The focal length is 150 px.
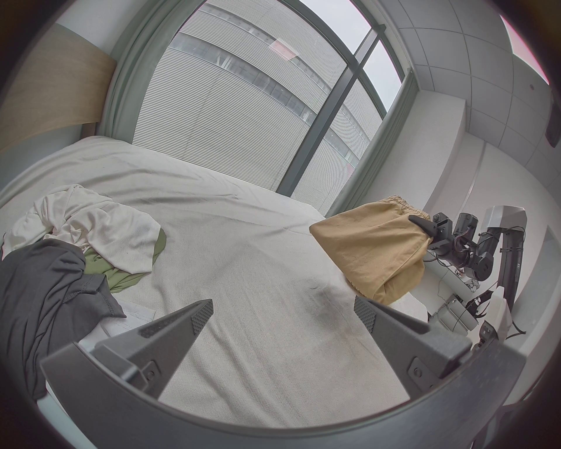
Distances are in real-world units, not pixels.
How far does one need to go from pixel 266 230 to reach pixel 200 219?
0.244 meters

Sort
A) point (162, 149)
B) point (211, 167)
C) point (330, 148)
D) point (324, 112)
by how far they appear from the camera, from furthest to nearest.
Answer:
point (330, 148) > point (324, 112) > point (211, 167) > point (162, 149)

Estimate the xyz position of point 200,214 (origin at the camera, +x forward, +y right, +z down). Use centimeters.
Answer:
(43.6, -24.6, -3.2)

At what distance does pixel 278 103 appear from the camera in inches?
40.76

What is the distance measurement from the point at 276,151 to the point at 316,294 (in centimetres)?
123.9

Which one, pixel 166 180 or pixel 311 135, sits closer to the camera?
pixel 166 180

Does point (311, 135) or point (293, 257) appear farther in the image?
point (311, 135)

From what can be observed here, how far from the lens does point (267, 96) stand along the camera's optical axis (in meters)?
0.970

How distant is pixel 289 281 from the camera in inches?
15.30

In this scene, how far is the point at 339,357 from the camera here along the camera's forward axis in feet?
0.778

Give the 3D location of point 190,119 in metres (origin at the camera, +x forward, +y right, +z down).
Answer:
(0.820, -0.615, -0.722)

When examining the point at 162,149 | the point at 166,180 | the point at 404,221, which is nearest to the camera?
the point at 404,221

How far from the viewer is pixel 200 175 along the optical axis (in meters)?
0.746

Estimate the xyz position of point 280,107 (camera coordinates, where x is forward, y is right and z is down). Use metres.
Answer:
(1.066, 0.002, -0.972)

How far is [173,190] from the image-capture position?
462 millimetres

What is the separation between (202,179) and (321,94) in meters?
1.348

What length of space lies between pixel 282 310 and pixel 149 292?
0.252 metres

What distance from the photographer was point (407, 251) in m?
0.218

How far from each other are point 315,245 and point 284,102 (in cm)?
118.9

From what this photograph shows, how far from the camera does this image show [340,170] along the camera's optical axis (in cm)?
161.6

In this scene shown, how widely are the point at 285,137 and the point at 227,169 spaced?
0.589m

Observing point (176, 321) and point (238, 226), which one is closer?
point (176, 321)

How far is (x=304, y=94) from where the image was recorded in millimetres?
1083
